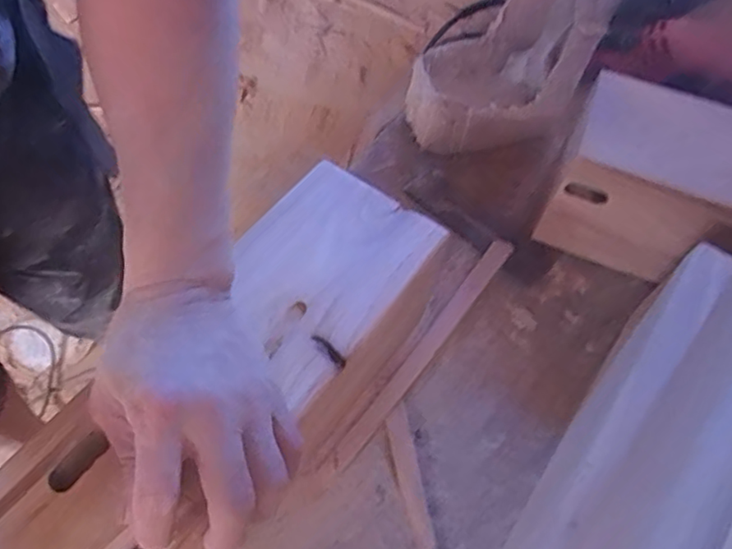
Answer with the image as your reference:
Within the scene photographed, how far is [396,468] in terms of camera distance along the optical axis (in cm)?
45.7

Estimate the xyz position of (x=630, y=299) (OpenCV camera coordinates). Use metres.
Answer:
(0.242, 0.023, 0.562)

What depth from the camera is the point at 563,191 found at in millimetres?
530

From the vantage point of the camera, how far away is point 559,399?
50.3cm

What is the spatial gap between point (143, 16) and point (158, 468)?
224 millimetres

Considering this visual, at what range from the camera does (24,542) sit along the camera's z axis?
30.5cm

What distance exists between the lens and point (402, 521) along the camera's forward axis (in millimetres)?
438

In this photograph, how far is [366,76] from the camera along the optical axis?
1759 millimetres

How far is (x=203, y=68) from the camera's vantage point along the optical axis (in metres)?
0.304

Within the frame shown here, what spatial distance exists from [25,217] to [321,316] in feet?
1.040

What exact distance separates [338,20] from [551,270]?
1.581 meters

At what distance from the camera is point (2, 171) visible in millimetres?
478

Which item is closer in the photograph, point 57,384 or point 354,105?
point 57,384

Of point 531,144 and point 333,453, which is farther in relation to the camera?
point 531,144

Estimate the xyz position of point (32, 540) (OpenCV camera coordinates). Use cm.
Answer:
(-17.6, 14.1, 30.6)

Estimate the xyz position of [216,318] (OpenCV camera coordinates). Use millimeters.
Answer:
(-84, 25, 330)

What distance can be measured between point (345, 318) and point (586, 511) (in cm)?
17.7

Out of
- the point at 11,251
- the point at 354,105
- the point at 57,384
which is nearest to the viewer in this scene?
the point at 11,251

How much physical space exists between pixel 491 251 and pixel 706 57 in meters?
0.345

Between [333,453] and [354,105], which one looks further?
[354,105]

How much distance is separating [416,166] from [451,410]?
0.879 ft

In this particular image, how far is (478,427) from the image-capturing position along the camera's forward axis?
484mm

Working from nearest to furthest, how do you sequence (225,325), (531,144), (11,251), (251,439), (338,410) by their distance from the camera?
(251,439) → (225,325) → (338,410) → (11,251) → (531,144)
